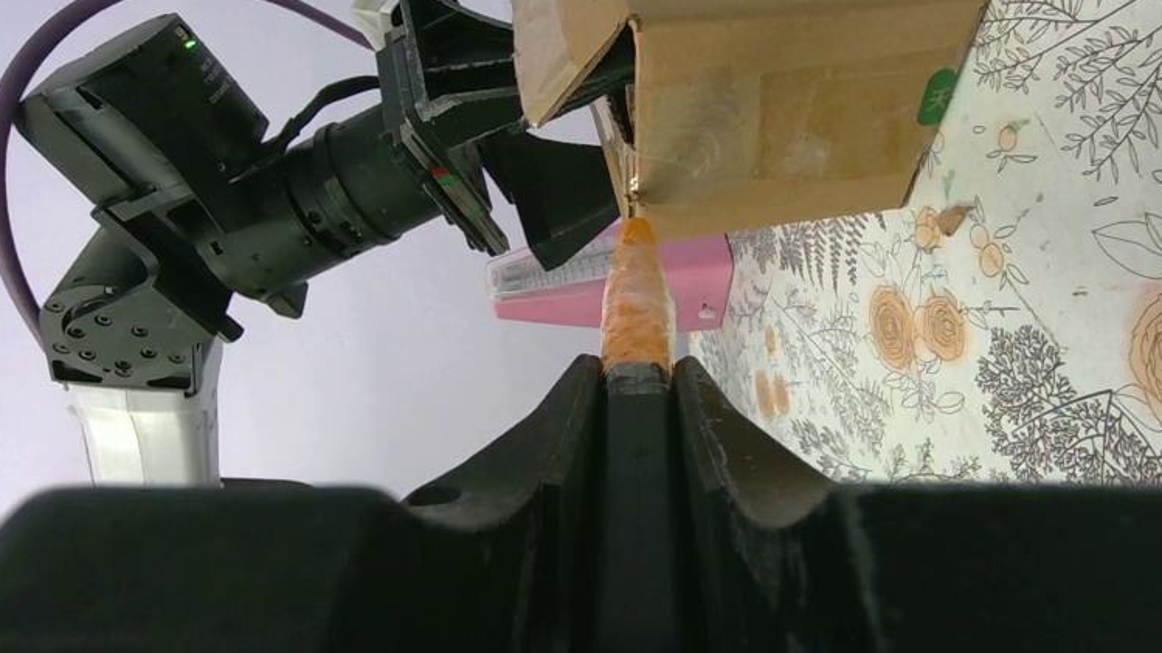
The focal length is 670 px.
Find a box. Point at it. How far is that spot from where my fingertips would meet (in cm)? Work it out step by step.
Where the fingertips would meet: pixel (638, 371), depth ≈ 14.9 cm
Box: pixel (798, 13), depth ≈ 20.4 cm
Forward = object depth - fingertip depth = 20.4 - 14.9 = 5.5 cm
Right of the fingertips ≈ 4.8 cm
Down from the fingertips ≈ -10.2 cm
Total distance = √(forward² + right² + down²) = √(5.5² + 4.8² + (-10.2)²) = 12.5 cm
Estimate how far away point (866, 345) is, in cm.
33.5
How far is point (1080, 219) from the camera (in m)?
0.192
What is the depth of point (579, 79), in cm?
21.5
